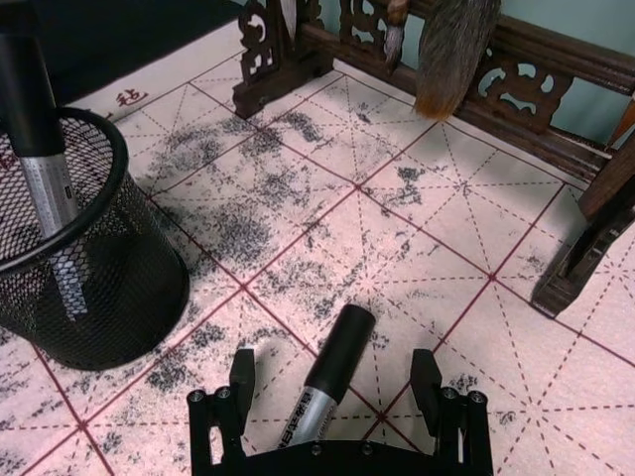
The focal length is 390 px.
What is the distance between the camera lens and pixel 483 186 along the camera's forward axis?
26.2 cm

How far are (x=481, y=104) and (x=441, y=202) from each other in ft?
0.216

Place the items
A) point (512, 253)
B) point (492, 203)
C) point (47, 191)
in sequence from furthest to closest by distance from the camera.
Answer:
point (492, 203)
point (512, 253)
point (47, 191)

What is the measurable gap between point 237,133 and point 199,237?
100mm

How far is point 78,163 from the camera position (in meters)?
0.196

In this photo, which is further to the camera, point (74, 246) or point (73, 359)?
point (73, 359)

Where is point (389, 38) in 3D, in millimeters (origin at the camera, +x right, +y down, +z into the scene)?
(42, -113, 220)

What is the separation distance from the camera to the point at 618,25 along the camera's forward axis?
244mm

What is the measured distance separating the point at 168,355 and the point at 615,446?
0.215 metres

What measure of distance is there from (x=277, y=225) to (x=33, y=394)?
15.6 cm

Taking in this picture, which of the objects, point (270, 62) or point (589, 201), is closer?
point (589, 201)

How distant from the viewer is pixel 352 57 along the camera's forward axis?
0.847ft

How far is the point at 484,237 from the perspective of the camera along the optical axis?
9.39 inches

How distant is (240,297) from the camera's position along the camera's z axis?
0.223 m

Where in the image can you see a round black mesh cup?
(94, 258)

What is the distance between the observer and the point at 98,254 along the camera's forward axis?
15.3 centimetres

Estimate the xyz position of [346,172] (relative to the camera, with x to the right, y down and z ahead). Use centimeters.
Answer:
(2.2, -4.7, 27.5)

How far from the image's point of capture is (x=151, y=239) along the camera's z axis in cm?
18.5
